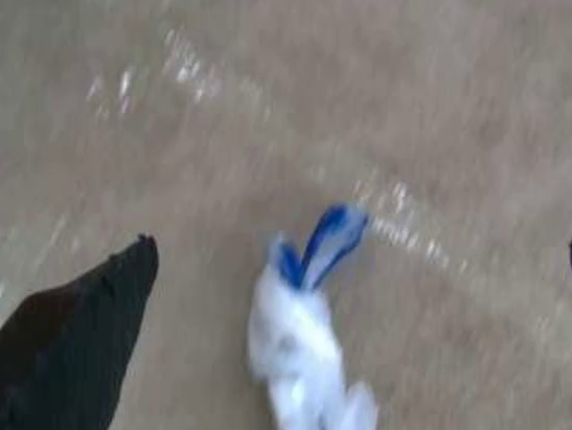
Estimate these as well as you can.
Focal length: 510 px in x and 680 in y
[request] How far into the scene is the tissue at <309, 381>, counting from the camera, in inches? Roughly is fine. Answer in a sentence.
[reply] The range from the camera to the tissue at <309, 381> is 13 in.
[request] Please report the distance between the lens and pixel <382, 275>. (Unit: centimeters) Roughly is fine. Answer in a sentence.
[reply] Relative to the camera, pixel <382, 275> sits at a depth of 43 cm.
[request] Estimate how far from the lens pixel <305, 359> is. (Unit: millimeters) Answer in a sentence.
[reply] Looking through the camera, pixel <305, 359> is about 347 mm away.
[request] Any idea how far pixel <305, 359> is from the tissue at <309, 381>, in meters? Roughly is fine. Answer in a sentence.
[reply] From pixel <305, 359> to the tissue at <309, 381> it is 0.01 m.
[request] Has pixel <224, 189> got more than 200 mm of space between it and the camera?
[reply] yes
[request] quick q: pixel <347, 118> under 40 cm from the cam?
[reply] no
